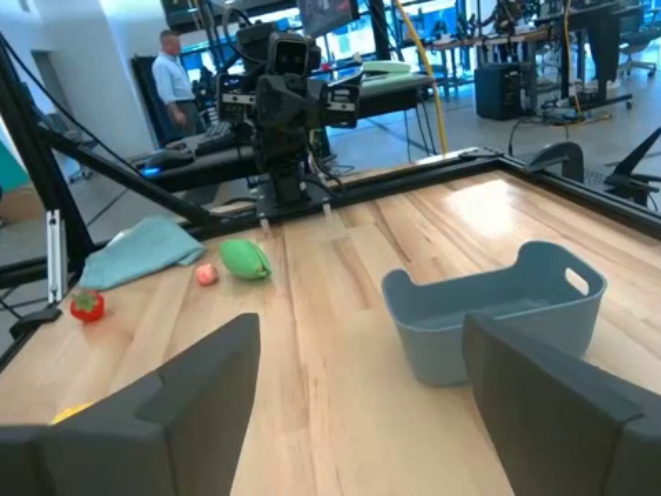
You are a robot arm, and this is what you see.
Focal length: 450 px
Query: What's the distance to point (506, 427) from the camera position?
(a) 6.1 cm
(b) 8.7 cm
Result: b
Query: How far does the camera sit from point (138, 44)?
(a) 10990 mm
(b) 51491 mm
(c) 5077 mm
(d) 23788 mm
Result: c
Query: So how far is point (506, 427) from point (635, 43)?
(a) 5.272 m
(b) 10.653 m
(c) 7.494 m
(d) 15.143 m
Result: a
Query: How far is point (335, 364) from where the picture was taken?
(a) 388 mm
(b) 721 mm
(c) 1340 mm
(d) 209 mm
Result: a
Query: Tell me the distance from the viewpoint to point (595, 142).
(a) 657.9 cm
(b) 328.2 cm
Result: b
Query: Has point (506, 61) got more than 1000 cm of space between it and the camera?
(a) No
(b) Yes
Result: a
